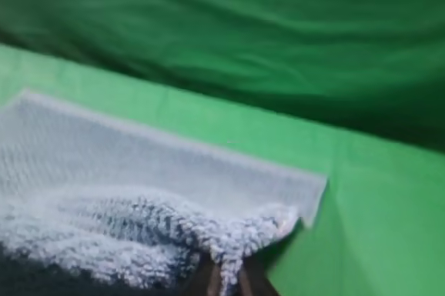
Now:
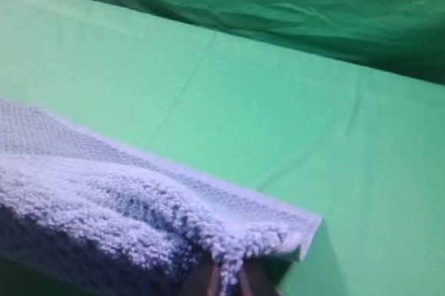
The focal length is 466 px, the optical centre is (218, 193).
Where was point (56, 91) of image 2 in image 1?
out of view
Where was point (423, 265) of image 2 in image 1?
out of view
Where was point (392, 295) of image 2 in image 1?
out of view
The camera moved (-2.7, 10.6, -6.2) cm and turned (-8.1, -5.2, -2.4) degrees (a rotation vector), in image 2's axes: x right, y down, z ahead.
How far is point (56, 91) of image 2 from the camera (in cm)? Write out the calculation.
Match in image 1: out of view, so can't triangulate
Estimated depth ≈ 64.2 cm
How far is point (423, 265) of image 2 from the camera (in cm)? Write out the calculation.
Match in image 1: out of view, so can't triangulate
Estimated depth ≈ 47.6 cm
